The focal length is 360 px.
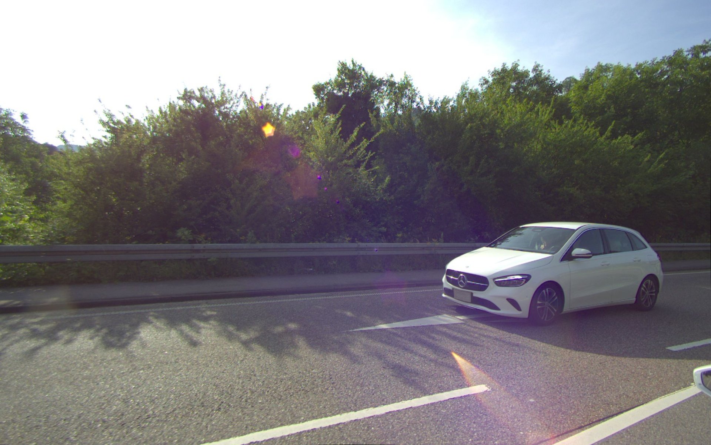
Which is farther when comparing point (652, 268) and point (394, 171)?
point (394, 171)

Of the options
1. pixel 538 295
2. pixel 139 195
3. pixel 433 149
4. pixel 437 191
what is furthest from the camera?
pixel 433 149

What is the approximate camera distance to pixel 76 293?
5991 millimetres

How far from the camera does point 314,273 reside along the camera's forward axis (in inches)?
347

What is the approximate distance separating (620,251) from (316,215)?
6.97 meters

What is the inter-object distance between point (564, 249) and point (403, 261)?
475 cm

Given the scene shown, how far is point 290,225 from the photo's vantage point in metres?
10.8

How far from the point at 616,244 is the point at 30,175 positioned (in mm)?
34621

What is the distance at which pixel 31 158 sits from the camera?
1044 inches

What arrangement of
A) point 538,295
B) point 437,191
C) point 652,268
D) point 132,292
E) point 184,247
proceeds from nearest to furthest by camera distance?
point 538,295, point 132,292, point 652,268, point 184,247, point 437,191

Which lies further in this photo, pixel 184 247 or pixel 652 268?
pixel 184 247

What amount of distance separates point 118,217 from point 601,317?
10754 millimetres

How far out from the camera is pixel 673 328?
17.8 ft

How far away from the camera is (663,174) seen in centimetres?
1898

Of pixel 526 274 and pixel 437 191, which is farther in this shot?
pixel 437 191

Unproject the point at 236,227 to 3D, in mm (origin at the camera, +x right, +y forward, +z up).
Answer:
(-3065, 9205, -64)

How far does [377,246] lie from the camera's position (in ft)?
32.6

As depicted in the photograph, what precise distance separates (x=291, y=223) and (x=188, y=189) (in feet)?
9.68

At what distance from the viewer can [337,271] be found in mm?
9074

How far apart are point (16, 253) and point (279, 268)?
487 cm

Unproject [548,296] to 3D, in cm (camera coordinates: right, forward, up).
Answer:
(301, 575, -109)

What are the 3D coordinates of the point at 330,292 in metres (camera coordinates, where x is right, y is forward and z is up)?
(-0.55, 7.27, -1.28)

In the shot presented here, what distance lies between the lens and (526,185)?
1402 centimetres
